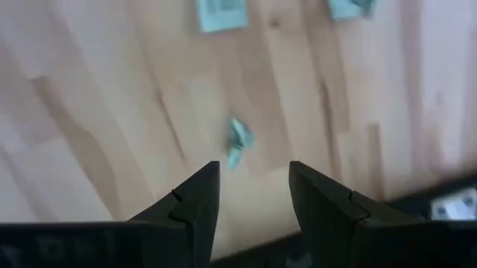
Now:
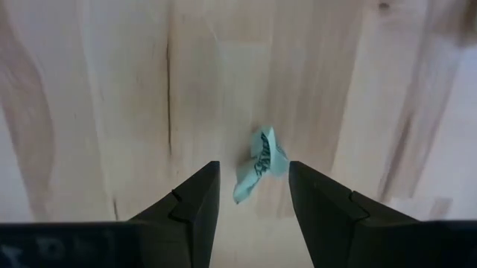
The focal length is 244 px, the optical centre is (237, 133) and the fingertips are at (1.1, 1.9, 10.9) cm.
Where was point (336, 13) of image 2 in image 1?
[248, 40]
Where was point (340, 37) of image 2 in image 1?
[256, 52]
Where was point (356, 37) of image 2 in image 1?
[266, 48]
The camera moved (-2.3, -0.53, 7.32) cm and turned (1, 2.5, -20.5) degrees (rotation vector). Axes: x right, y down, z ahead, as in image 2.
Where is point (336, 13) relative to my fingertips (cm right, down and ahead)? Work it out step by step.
Match in image 1: (248, 40)
Lens distortion: small
With the camera's turn undone = (248, 40) rotated by (-1, -2.5, 20.5) degrees = (268, 53)
Disparity in x = 268 − 336 = -68 px
Pixels from centre = 268 − 237 = 31 px
Depth = (focal length × move right − pixels from centre × move ahead) ÷ disparity = (244 × (-2.3) − 31 × 7.32) ÷ (-68) = (-561.2 − 226.92) ÷ (-68) = -788.12 ÷ (-68) = 11.6 cm
Right of the camera = (x − centre x) × depth ÷ focal length = (336 − 237) × 11.6 ÷ 244 = 4.7 cm
Down from the camera = (y − centre y) × depth ÷ focal length = (13 − 133) × 11.6 ÷ 244 = -5.7 cm
From the fingertips = (right, down, depth) − fingertips = (4.7, -5.7, 11.6) − (1.1, 1.9, 10.9) = (3.6, -7.6, 0.7) cm
Would closing now pinch that exact spot? no
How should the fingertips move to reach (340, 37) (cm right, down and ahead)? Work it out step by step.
Match in image 1: (256, 52)
Lens distortion: small
With the camera's turn undone = (256, 52) rotated by (-1, -2.5, 20.5) degrees = (272, 67)
Disparity in x = 272 − 340 = -68 px
Pixels from centre = 272 − 237 = 35 px
Depth = (focal length × move right − pixels from centre × move ahead) ÷ disparity = (244 × (-2.3) − 35 × 7.32) ÷ (-68) = (-561.2 − 256.2) ÷ (-68) = -817.4 ÷ (-68) = 12.0 cm
Right of the camera = (x − centre x) × depth ÷ focal length = (340 − 237) × 12.0 ÷ 244 = 5.1 cm
Down from the camera = (y − centre y) × depth ÷ focal length = (37 − 133) × 12.0 ÷ 244 = -4.7 cm
From the fingertips = (right, down, depth) − fingertips = (5.1, -4.7, 12.0) − (1.1, 1.9, 10.9) = (4.0, -6.6, 1.1) cm
Would closing now pinch that exact spot? no
